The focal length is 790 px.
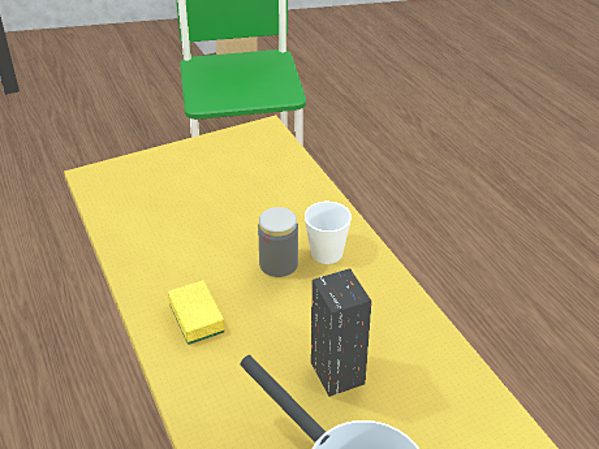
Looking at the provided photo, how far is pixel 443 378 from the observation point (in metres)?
1.34

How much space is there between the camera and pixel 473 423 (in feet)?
4.19

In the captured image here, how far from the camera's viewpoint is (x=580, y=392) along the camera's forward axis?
7.935 feet

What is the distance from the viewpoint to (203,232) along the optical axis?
1.62 metres

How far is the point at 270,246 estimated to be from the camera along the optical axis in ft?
4.81

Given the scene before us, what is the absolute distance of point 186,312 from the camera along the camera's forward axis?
140.5 centimetres

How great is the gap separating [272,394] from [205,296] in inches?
12.07

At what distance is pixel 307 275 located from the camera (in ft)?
5.01

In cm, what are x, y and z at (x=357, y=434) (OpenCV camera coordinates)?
(8.5, 30.8, 118.4)

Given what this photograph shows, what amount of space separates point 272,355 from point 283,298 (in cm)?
13.6

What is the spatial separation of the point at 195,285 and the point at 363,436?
17.27 inches

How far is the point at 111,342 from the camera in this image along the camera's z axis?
2555mm

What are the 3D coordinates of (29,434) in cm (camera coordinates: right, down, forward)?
(-77.9, 60.3, 230.1)

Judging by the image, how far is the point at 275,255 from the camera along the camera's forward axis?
1478 mm

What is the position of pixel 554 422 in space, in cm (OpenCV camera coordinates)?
(73.6, 57.1, 233.9)
